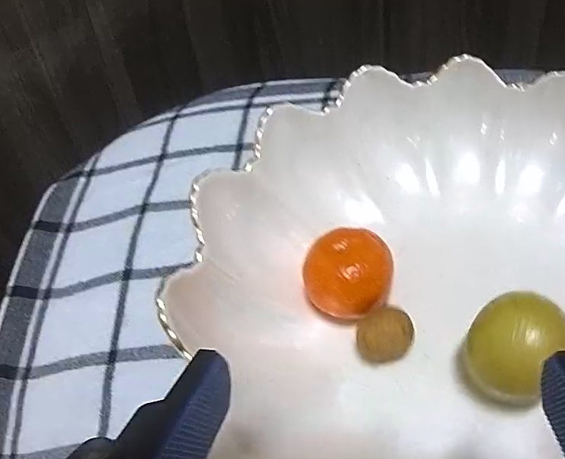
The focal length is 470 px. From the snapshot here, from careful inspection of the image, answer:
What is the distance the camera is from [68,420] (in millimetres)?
222

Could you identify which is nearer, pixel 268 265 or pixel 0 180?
pixel 268 265

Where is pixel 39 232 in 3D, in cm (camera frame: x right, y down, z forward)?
(-18.0, 0.2, 31.4)

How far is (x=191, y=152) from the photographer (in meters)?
0.35

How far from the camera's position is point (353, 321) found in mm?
230

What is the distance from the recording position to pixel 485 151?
0.868 feet

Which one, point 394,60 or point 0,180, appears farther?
point 394,60

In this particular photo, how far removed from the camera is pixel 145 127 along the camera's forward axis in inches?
15.19

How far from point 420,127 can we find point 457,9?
0.43m

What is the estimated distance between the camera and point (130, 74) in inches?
19.16

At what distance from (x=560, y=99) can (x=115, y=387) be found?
11.95 inches

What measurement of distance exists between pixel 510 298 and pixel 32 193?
0.48 metres

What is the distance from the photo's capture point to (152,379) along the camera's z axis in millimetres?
232

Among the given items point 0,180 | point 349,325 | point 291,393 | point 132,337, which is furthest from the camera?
point 0,180

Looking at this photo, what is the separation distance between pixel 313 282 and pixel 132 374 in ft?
0.36

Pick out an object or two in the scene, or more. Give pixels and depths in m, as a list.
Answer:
- green apple (518,340): 0.169 m
- small tan fruit (385,336): 0.205 m
- checked cloth (100,231): 0.309 m
- white scalloped bowl (491,185): 0.265 m
- orange mandarin (347,273): 0.215 m

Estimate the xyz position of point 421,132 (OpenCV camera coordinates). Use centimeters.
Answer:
(8.2, -5.9, 27.0)

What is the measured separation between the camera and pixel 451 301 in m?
0.23
